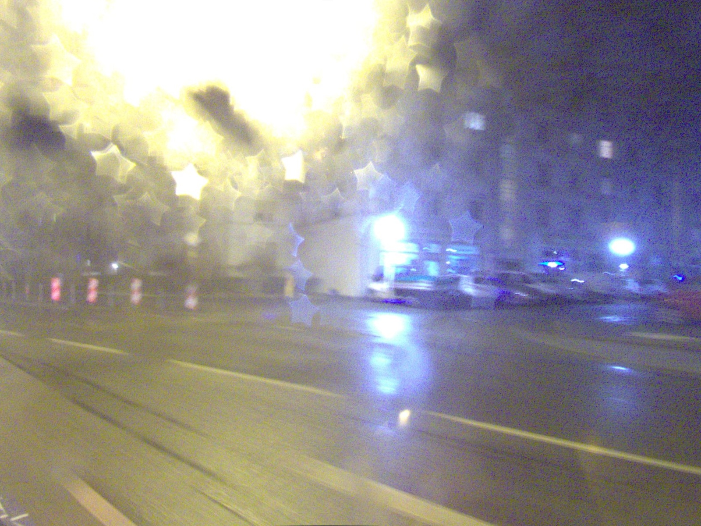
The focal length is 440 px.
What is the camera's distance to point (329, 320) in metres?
12.5

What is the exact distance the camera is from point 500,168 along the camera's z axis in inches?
1213

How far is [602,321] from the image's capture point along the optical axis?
13.5 metres

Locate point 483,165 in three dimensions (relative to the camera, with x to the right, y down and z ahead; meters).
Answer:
(9.00, -6.45, 30.02)

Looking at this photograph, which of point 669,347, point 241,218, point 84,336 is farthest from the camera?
point 241,218

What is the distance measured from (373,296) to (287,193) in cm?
1344

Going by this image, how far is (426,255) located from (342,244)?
17.3 ft

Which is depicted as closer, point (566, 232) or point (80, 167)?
point (566, 232)

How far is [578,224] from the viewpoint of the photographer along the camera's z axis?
1388 inches

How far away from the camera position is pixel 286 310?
1583 cm

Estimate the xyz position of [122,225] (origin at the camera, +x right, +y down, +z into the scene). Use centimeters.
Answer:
(-2307, -363, 4320)

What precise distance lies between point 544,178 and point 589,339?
85.9ft

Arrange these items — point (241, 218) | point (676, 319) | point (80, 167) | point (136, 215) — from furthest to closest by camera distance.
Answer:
point (80, 167)
point (136, 215)
point (241, 218)
point (676, 319)

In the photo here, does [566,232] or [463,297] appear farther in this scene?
[566,232]

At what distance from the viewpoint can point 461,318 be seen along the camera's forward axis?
44.4ft

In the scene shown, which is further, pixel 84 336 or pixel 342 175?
pixel 342 175

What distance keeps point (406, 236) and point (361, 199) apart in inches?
146

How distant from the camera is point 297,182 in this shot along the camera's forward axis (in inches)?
1298

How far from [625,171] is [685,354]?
35.2m

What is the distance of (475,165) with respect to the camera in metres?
30.4

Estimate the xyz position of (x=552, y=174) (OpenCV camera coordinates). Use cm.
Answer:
(1493, -639, 3319)

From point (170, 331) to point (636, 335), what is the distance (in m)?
14.2

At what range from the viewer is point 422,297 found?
19541 mm
